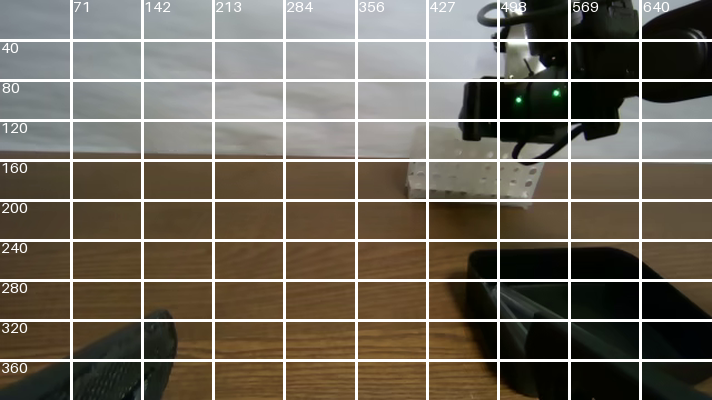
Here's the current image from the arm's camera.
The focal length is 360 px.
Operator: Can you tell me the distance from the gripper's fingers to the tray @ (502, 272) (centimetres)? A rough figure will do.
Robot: 32 centimetres
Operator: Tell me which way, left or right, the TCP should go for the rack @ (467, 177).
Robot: right
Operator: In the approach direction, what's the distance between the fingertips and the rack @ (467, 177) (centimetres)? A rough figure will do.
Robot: 40 centimetres
